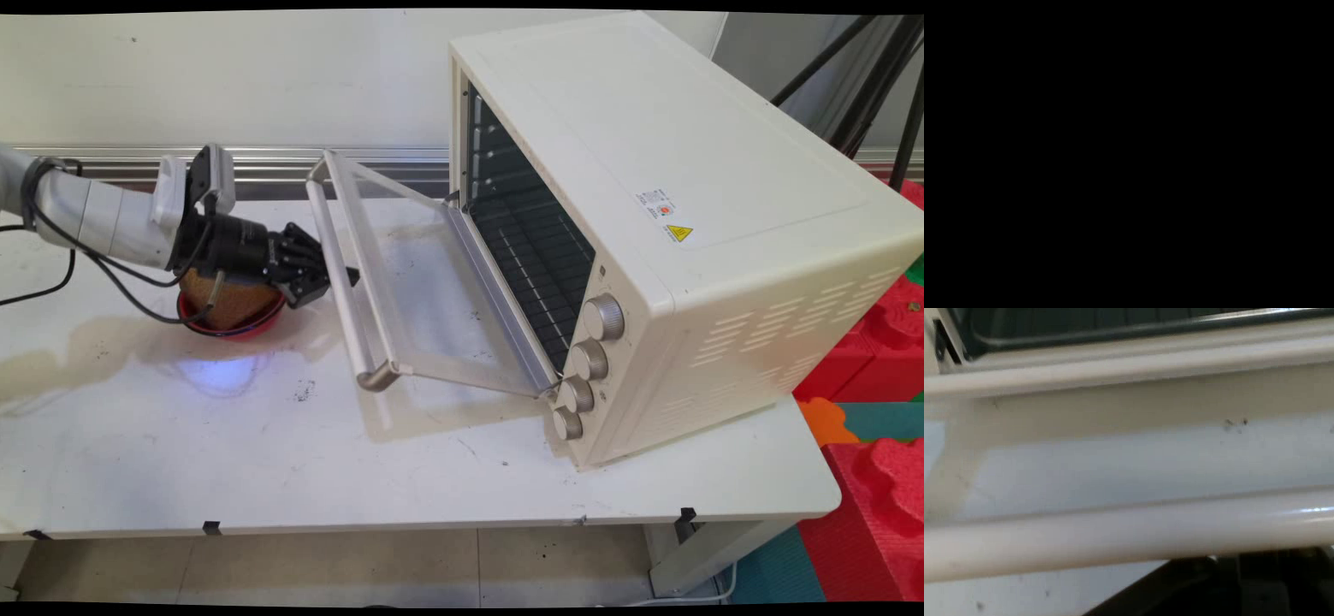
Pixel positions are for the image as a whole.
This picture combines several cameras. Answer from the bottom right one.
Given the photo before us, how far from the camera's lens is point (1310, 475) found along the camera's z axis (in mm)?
363

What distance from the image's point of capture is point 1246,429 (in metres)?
0.395

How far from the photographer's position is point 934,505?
39.0 centimetres

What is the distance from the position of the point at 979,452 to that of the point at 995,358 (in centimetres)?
7.2

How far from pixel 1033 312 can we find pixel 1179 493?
0.218 meters

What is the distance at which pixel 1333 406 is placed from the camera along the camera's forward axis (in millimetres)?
396

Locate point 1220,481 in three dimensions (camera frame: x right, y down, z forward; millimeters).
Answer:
(62, 13, 371)

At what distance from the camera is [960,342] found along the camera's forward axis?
0.399 m

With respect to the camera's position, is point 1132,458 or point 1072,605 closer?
point 1072,605

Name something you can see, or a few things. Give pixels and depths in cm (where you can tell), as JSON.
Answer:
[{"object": "door pane", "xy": [1171, 459], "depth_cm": 38.9}, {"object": "handle bar", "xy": [1143, 532]}]

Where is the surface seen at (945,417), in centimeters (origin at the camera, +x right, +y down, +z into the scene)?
(-14.4, -3.6, 44.2)

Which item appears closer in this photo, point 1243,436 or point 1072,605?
point 1072,605

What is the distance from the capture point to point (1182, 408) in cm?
41.6

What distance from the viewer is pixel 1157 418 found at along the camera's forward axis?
1.357 ft

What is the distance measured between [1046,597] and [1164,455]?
0.410 ft

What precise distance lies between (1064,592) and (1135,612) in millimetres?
238

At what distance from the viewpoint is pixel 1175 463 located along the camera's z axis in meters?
0.387
